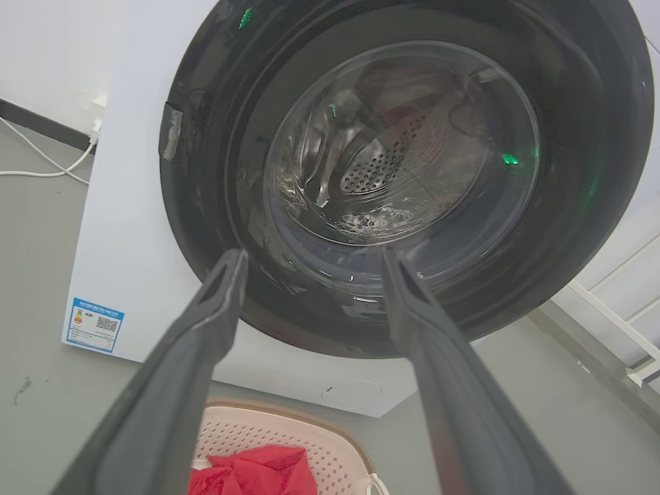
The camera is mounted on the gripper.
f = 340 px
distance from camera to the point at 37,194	74.8cm
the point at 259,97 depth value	30.9cm
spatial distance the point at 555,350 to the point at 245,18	169.8cm
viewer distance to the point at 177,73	28.3cm
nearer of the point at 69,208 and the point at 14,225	The point at 14,225
